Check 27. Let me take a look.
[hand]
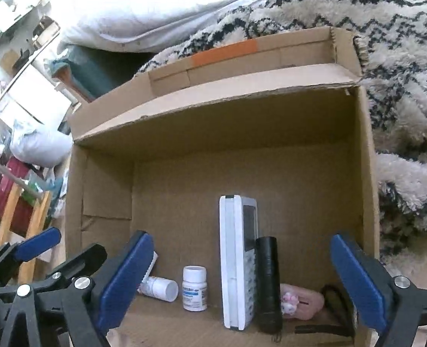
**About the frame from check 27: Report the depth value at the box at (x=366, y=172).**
10.7 cm

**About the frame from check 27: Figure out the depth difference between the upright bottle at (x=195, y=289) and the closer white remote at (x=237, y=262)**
3.7 cm

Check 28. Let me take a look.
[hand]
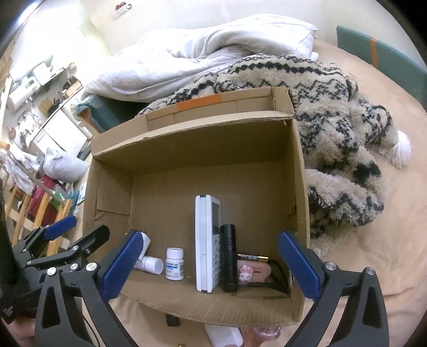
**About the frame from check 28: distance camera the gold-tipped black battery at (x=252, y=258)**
19.5 cm

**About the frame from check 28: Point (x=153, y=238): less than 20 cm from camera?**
no

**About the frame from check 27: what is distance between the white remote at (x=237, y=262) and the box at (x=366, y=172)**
12.4 cm

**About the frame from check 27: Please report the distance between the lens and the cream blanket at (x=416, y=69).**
16.0 cm

